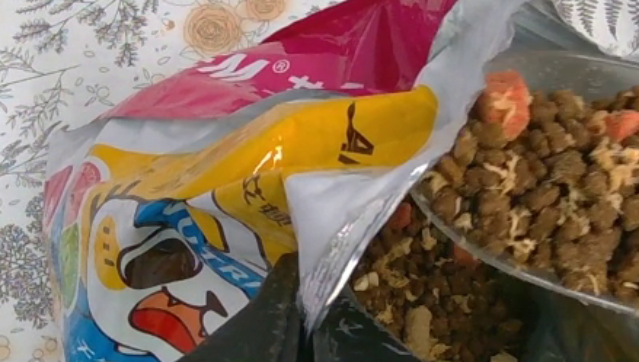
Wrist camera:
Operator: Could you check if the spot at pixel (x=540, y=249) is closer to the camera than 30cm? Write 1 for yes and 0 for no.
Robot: 1
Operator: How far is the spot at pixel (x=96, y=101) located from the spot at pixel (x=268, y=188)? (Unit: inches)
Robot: 12.1in.
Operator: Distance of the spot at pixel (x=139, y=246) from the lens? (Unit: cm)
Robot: 16.6cm.
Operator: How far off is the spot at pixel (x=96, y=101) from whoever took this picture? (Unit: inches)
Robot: 16.3in.
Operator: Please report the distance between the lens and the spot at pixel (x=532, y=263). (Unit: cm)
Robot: 14.8cm.
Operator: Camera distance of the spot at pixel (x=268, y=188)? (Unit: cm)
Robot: 14.4cm.
